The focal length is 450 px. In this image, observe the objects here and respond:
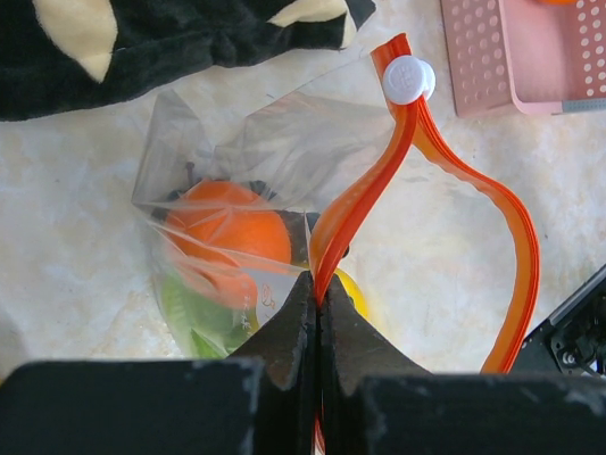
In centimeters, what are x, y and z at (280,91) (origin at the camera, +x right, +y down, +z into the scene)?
(-2.0, -12.0, 39.2)

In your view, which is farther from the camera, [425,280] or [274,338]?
[425,280]

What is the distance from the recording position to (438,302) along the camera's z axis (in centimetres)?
45.6

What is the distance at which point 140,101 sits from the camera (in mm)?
349

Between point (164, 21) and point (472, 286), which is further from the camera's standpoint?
point (472, 286)

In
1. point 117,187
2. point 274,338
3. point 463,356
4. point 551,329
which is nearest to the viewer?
point 274,338

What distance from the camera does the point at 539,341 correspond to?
507mm

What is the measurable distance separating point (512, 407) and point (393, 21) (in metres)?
0.467

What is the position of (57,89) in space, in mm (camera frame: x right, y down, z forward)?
(-144, -81, 264)

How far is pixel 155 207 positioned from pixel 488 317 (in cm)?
36.6

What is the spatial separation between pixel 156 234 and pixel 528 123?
429mm

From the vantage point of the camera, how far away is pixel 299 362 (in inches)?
3.08

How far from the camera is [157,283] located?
1.152ft

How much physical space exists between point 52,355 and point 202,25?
25.5 cm

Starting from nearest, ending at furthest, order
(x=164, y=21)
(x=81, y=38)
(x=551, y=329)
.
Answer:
(x=81, y=38) → (x=164, y=21) → (x=551, y=329)

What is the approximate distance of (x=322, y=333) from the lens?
3.88 inches

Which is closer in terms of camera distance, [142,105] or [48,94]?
[48,94]

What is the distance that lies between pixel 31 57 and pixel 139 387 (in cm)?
27.2

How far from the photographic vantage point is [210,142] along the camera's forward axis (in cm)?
36.9

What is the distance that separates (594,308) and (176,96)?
535 millimetres

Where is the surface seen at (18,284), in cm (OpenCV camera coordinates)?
(-20.1, 4.1, 31.8)

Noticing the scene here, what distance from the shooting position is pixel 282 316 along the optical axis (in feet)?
0.344

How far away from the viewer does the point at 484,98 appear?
413 millimetres
